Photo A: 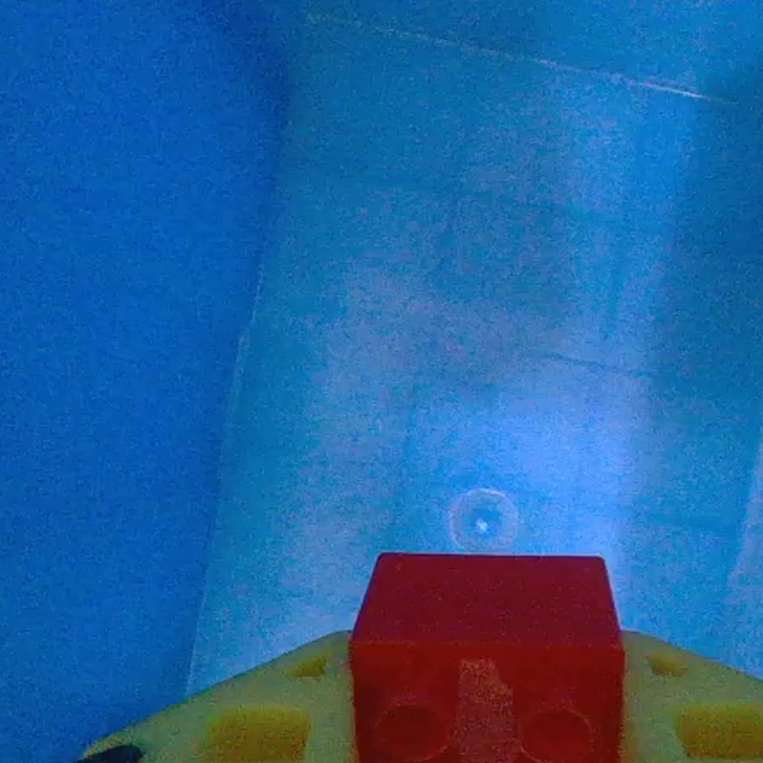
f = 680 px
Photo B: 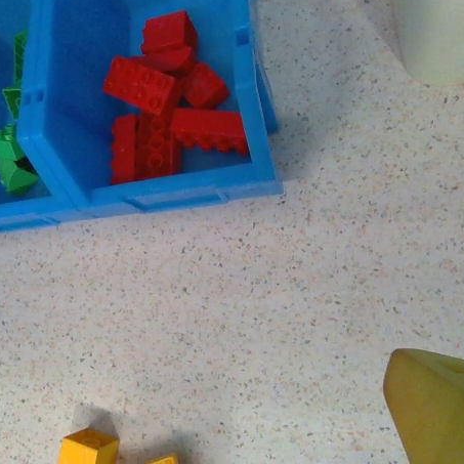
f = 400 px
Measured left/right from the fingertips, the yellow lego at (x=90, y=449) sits 6.5 centimetres left.
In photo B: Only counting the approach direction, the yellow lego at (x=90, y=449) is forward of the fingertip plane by 11.6 centimetres.
